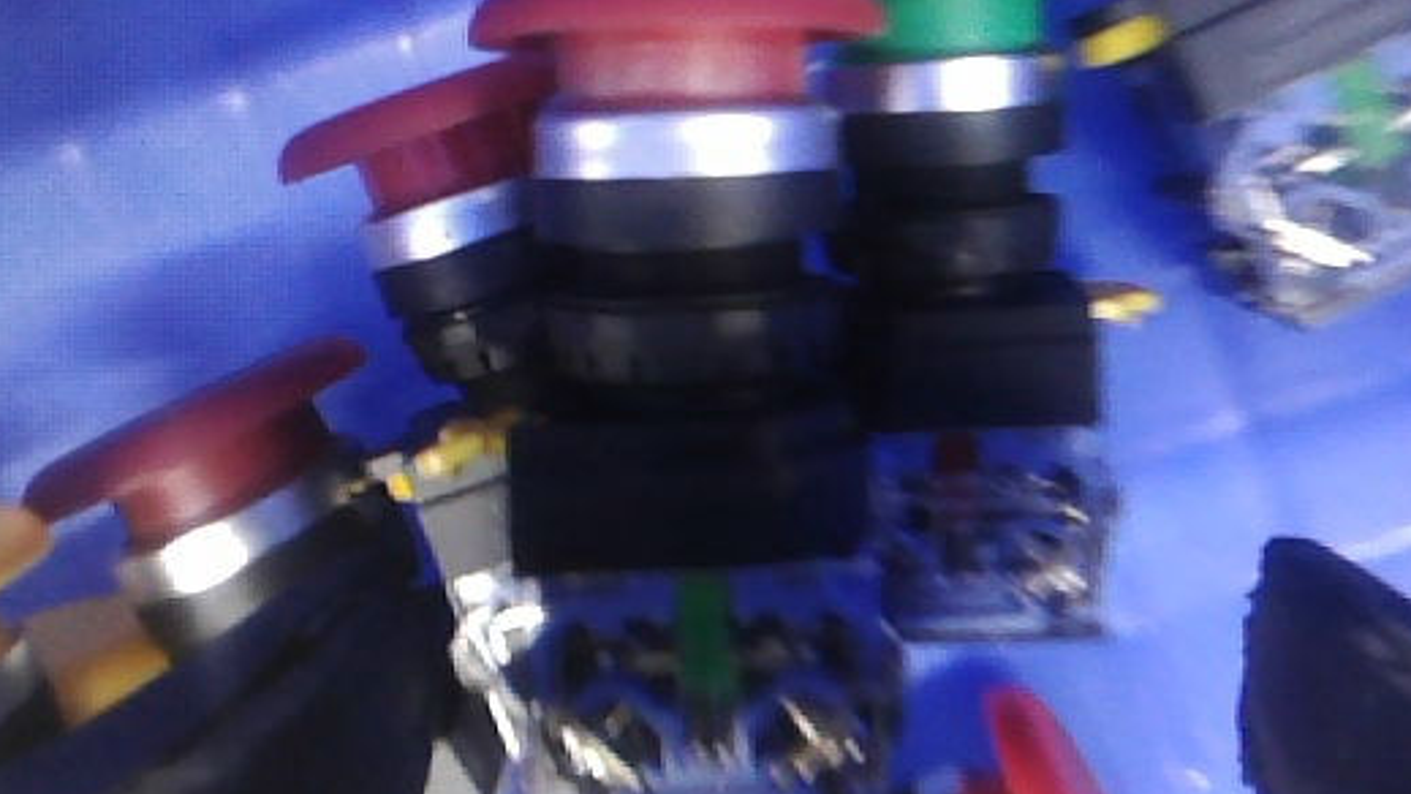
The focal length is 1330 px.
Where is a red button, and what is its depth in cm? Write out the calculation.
Position in the image: (207, 455)
Edge pixels: (182, 400), (232, 509)
Size in pixels = sqrt((232 - 182)**2 + (509 - 400)**2) = 120 px
Actual size ~ 1.3 cm
Distance = focal length * actual size / size in pixels = 1330 * 1.3 / 120 = 14.4 cm
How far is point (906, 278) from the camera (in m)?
0.148
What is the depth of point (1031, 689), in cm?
17.6
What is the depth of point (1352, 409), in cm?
17.7
